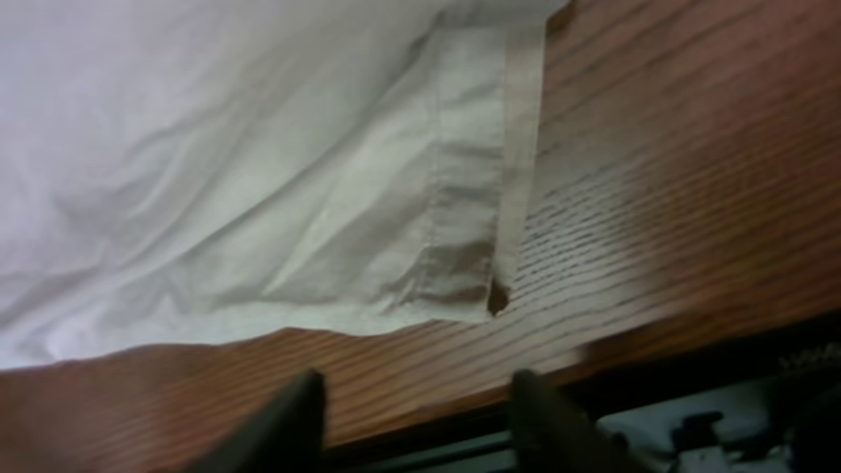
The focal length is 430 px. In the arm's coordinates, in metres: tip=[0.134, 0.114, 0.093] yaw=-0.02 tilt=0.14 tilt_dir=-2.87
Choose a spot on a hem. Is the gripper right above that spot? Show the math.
Hem: at (459, 237)
Going straight down, the gripper lands at: (447, 222)
Error right in the image ≈ 0.005 m
Error up in the image ≈ -0.004 m
Image right, in the arm's axes = (cos(yaw), sin(yaw)) = (cos(-0.02), sin(-0.02)) = (1.000, -0.020)
Image up, in the arm's axes = (-sin(yaw), cos(yaw)) = (0.020, 1.000)
Move = error right × image right + error up × image up = 0.005 × (1.000, -0.020) + (-0.004) × (0.020, 1.000) = (0.005, -0.004) m
Goal = tip + move = (0.134, 0.114) + (0.005, -0.004) = (0.139, 0.110) m
Length of the move = √(0.005² + (-0.004)²) = 0.006 m
Lined up (within 0.02 m)? 0.006 < 0.02, so yes
